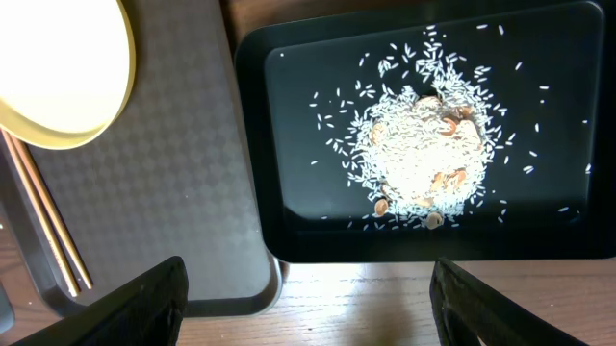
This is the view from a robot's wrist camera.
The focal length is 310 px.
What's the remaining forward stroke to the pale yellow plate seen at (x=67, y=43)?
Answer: 23.1cm
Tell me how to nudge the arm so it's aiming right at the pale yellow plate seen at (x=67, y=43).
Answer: 21.8cm to the left and 6.0cm up
